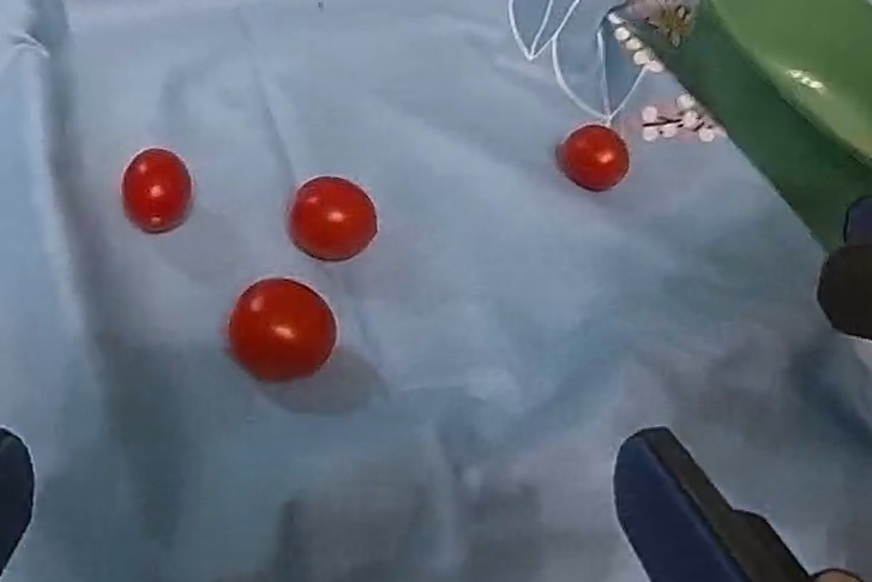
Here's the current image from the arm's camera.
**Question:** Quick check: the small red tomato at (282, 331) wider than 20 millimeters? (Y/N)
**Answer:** Y

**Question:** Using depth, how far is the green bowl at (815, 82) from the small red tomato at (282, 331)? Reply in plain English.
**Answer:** Straight-line distance, the green bowl at (815, 82) to the small red tomato at (282, 331): 387 millimeters.

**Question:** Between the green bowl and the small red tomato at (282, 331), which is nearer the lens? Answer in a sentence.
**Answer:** Looking at the small red tomato at (282, 331) and the green bowl, what sits nearer the lens is the small red tomato.

